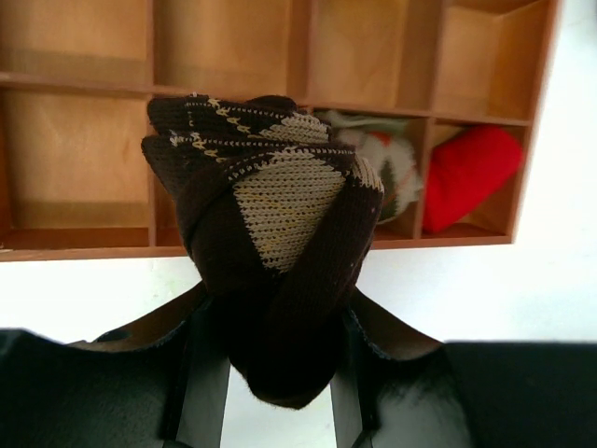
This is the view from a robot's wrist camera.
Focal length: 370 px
Q1. Is it the case that pixel (560, 259) lies farther from the camera than pixel (175, 376)? Return a boolean.
A1. true

Q2. Which object has the greater depth, pixel (99, 268) or pixel (369, 188)?
A2. pixel (99, 268)

Q3. Camera-to-pixel (67, 328) range? Use inches. Just the number.
A3. 9.6

Q4. Depth reading at pixel (192, 162)? Use inches. Just the number.
A4. 4.2

Q5. distance camera pixel (82, 165)
Use inches. Just the number.
A5. 8.7

